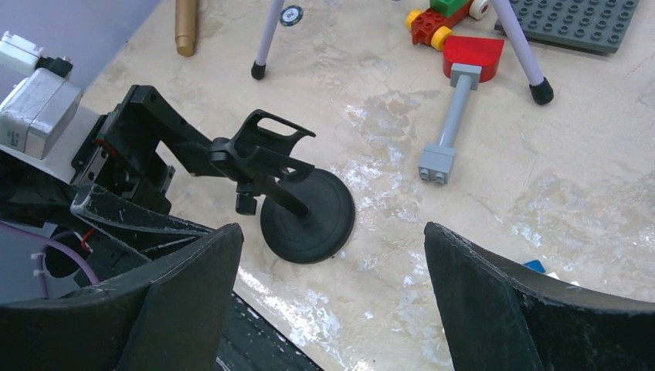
Taking 20 centimetres as the threshold, is the surface at (518,337) beyond it from the camera? no
What's the camera depth reading for the surface at (636,156)? Answer in a sentence. The range from the camera to the surface at (636,156) is 32.6 centimetres.
Who's farther from the camera here, the surface at (540,305) or the surface at (242,131)? Answer in a sentence. Of the surface at (540,305) and the surface at (242,131), the one with the larger depth is the surface at (242,131).
So how far away from us is the surface at (213,80) in this picture? Answer in a sentence. The surface at (213,80) has a depth from the camera of 52.7 centimetres.
